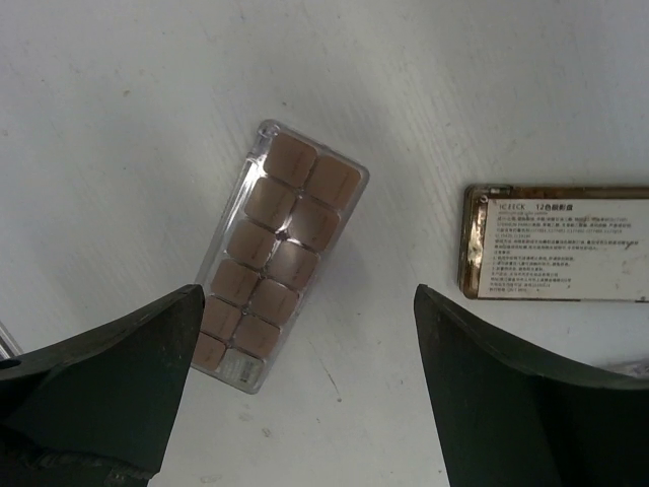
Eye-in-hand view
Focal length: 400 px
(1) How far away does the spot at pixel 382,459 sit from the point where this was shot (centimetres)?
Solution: around 22.6 cm
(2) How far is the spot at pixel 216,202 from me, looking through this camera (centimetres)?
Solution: around 18.9 cm
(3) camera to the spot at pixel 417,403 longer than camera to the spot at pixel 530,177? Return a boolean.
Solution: true
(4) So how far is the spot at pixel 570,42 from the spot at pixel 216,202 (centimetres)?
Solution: around 16.4 cm
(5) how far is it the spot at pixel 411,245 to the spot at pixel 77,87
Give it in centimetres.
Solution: around 17.0 cm
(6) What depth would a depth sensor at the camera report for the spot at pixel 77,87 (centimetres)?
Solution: around 17.9 cm
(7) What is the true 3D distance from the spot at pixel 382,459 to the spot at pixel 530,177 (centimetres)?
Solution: around 17.1 cm
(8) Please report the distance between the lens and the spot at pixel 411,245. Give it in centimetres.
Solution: around 18.7 cm
